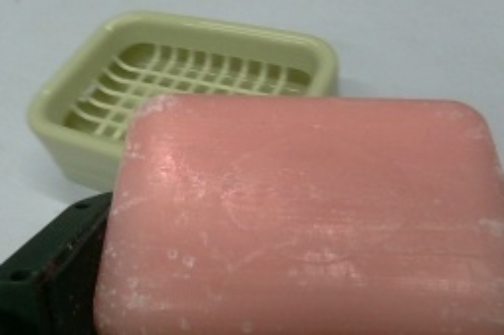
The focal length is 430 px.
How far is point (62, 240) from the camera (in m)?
0.07
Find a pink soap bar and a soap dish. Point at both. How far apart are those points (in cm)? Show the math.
Pink soap bar: at (312, 242), depth ≈ 7.1 cm
Soap dish: at (155, 54), depth ≈ 21.7 cm
Gap across the image ≈ 10.2 cm
Depth gap = 21.7 - 7.1 = 14.6 cm
Total distance = √(gap across the image² + depth gap²) = √(10.2² + 14.6²) = 17.8 cm
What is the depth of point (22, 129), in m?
0.23
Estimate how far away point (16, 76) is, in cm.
25.4
